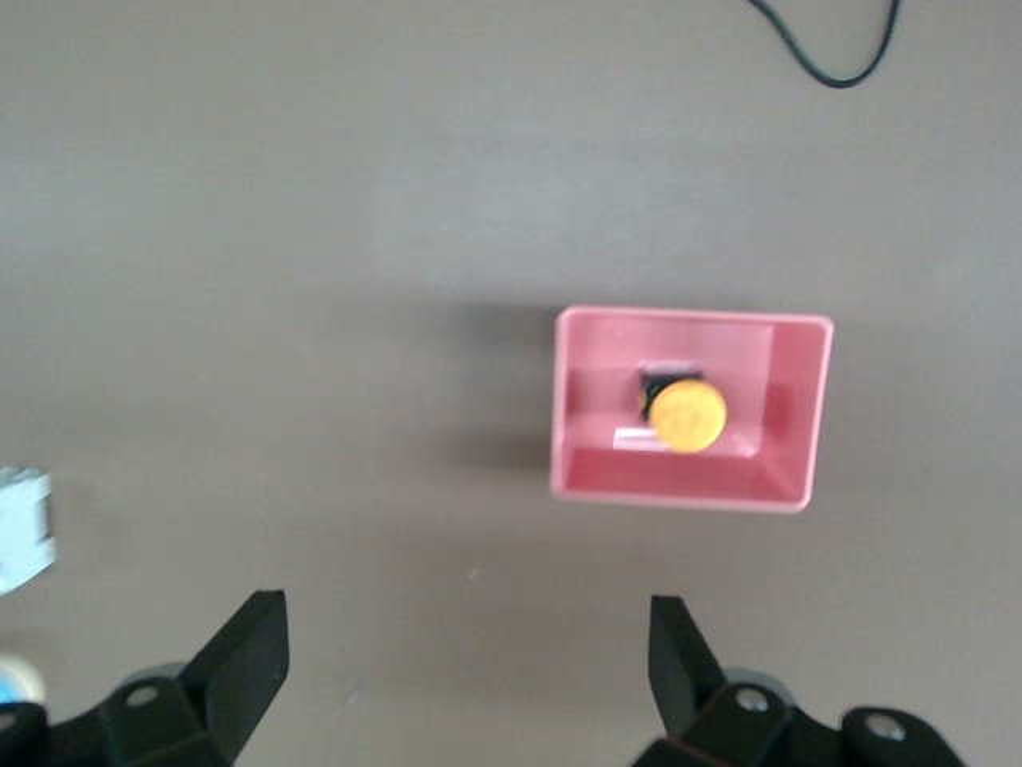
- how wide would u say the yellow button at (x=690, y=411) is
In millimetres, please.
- Approximately 39 millimetres
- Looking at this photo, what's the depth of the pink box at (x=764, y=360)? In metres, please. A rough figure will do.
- Approximately 0.40 metres
